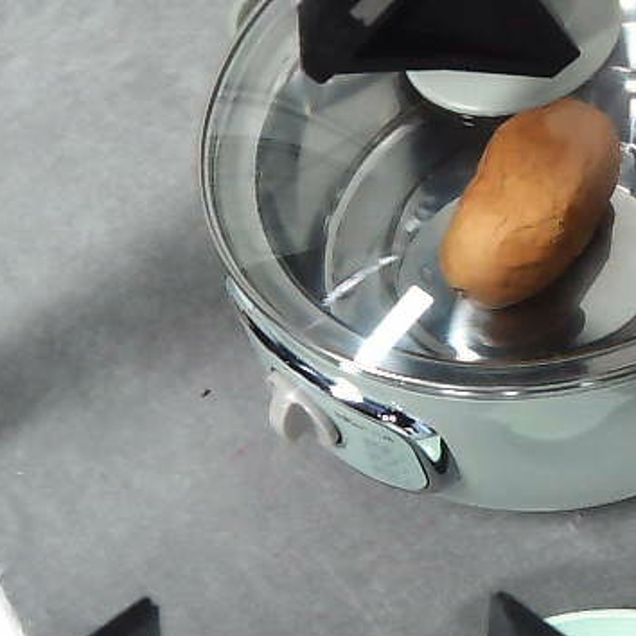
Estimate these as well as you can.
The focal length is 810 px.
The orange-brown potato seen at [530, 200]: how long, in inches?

3.5

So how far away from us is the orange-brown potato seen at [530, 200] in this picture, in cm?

31.6

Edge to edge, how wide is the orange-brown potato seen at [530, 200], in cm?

5.5

